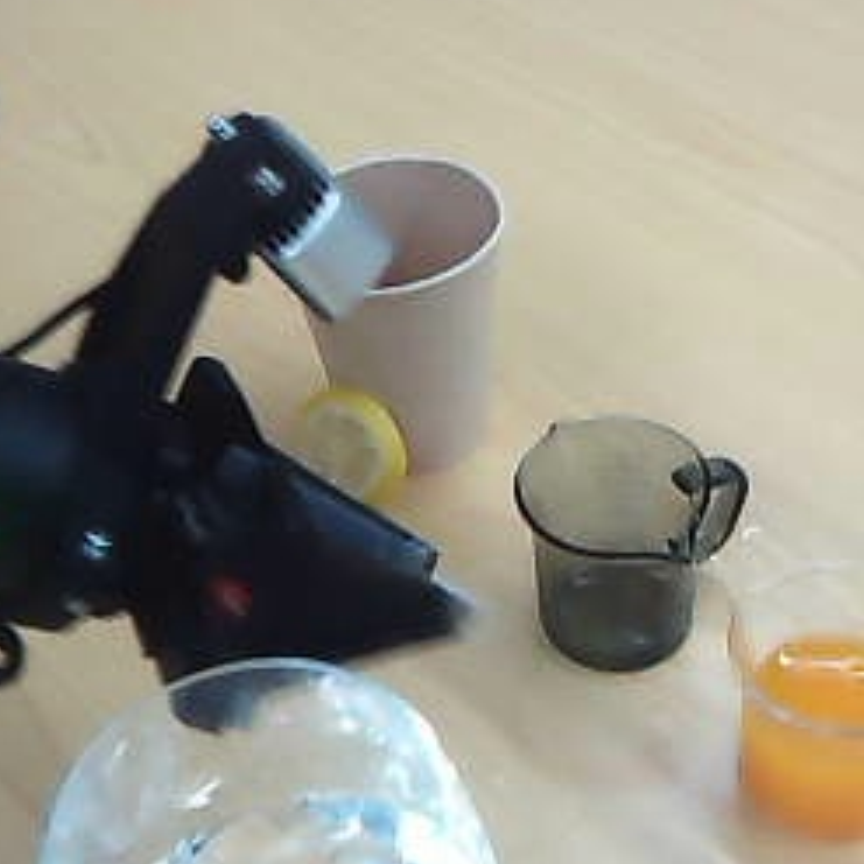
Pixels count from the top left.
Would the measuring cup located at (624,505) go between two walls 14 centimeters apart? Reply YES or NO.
YES
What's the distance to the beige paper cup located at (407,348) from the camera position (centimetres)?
51.4 centimeters
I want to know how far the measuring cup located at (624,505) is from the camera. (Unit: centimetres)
48.1 centimeters
